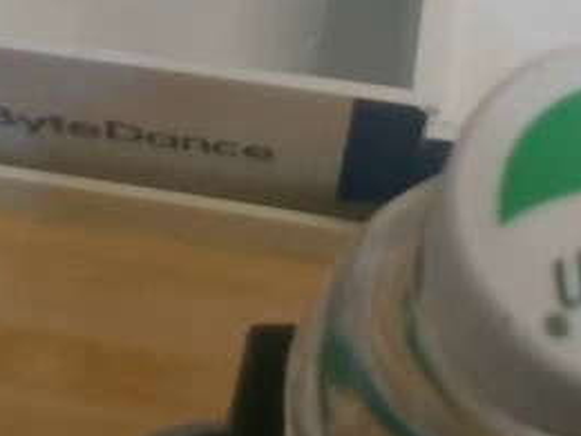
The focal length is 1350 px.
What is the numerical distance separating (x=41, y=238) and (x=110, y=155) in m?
0.034

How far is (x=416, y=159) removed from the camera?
1.067 ft

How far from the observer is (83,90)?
317 millimetres

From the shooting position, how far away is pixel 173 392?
1.150 feet

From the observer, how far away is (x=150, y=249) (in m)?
0.364

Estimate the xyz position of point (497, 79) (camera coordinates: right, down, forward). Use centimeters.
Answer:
(4.8, -3.2, 31.4)

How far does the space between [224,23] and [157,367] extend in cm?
10.4

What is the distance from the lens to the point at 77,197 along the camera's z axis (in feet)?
1.175

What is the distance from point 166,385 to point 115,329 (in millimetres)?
20

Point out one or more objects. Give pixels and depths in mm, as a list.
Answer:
- tray [92, 311]: 358 mm

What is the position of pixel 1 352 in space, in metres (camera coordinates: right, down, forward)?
(-0.076, 0.035, 0.353)

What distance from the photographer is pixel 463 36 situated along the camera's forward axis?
12.51 inches

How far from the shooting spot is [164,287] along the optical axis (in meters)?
0.361

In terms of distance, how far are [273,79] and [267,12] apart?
9.3cm

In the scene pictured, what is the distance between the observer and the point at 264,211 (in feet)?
1.159
